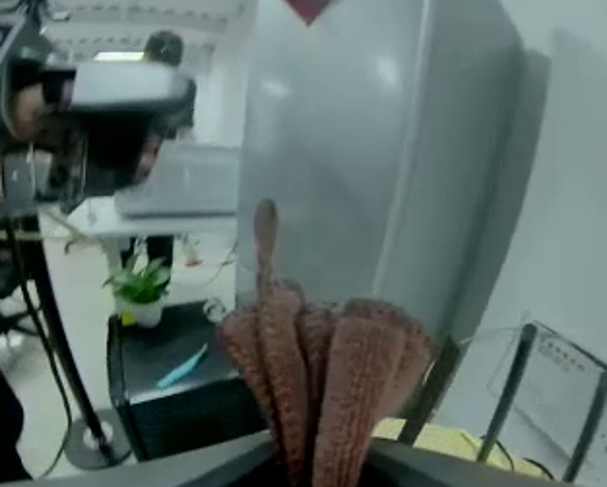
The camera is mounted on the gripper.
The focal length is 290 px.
Distance (pixel (x=353, y=97), the antennas seen at (x=509, y=389)) ... 18.6 inches
line length pixel (x=479, y=396) to pixel (x=72, y=317) ... 82.1 inches
farther one between pixel (x=353, y=97) and the antennas seen at (x=509, y=389) ... pixel (x=353, y=97)
depth to pixel (x=72, y=317) ... 59.3 inches
depth of pixel (x=301, y=222) ... 24.3 inches
